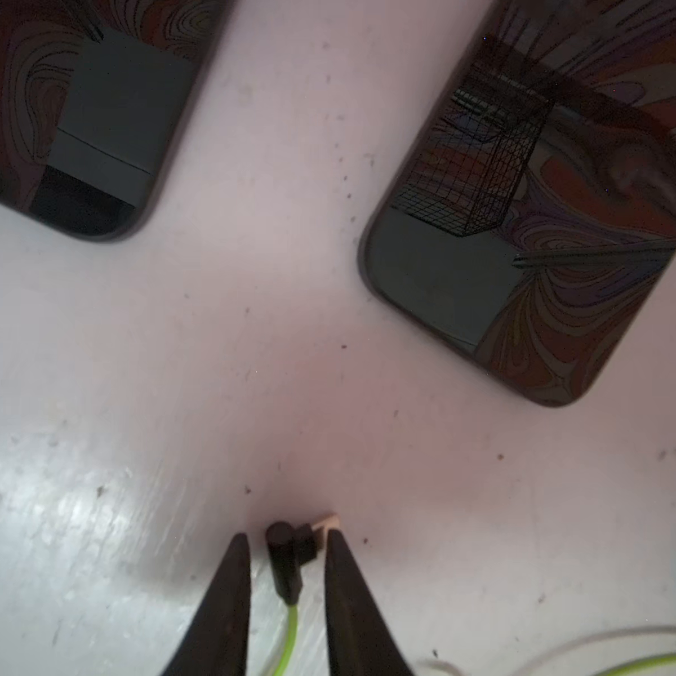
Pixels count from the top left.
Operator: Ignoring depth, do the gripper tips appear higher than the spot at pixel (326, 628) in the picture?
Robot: yes
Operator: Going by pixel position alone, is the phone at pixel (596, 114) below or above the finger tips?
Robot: above
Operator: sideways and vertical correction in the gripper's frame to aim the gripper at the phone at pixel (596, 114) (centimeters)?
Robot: 7.4 cm right, then 9.2 cm up
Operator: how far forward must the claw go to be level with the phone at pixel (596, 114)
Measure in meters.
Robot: 0.044 m
